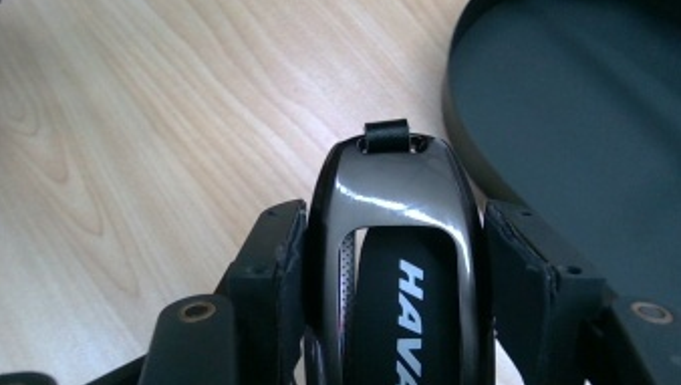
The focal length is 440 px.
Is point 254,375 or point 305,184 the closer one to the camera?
point 254,375

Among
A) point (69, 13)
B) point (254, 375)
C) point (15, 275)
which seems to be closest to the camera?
point (254, 375)

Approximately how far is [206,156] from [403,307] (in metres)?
0.184

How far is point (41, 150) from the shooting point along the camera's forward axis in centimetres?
25.1

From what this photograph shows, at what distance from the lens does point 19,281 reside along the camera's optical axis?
229 millimetres

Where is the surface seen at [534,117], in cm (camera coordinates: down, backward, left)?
(-3.9, -22.9, -10.3)

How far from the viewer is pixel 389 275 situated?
0.275 feet

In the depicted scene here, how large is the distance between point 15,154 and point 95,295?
9.9 centimetres

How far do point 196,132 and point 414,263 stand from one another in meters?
0.192

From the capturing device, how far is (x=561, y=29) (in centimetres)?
24.3

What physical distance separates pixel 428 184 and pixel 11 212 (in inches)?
9.71

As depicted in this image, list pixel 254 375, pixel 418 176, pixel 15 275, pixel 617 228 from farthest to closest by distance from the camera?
pixel 15 275 → pixel 617 228 → pixel 418 176 → pixel 254 375

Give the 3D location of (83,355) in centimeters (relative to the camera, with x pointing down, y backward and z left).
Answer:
(7.9, -21.4, 12.5)

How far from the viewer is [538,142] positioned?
0.224 meters

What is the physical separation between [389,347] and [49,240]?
223 mm

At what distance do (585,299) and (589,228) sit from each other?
165mm

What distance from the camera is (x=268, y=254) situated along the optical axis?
76 mm

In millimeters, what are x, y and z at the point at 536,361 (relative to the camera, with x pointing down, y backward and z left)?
(28, -70, -33)

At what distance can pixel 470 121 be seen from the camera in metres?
0.232

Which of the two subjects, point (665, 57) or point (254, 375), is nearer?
point (254, 375)

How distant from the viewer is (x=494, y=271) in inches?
3.39

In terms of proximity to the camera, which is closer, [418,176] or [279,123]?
[418,176]

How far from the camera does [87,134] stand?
25.2 cm
